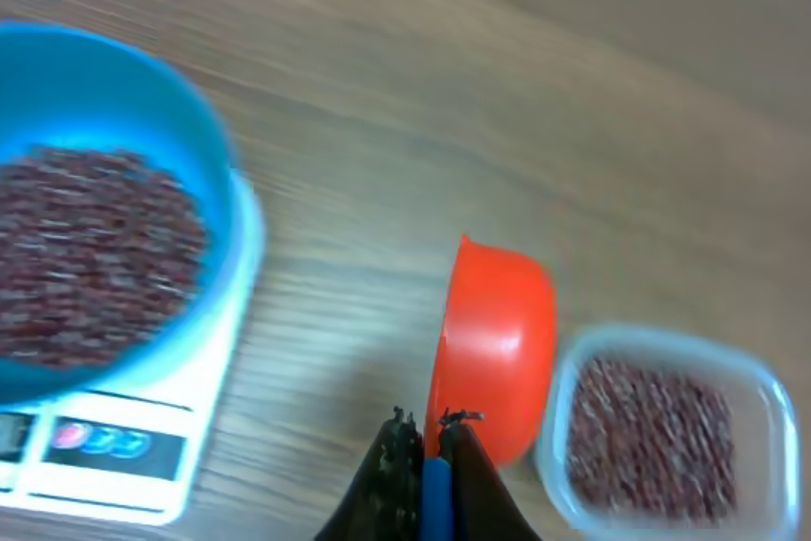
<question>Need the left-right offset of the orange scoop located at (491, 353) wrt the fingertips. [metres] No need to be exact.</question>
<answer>With respect to the gripper tips, the lateral displacement of the orange scoop located at (491, 353) is 0.01 metres right.</answer>
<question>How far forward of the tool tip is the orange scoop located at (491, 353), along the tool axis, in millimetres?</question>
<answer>Measured along the approach axis, the fingertips are short of the orange scoop located at (491, 353) by 24 millimetres.</answer>
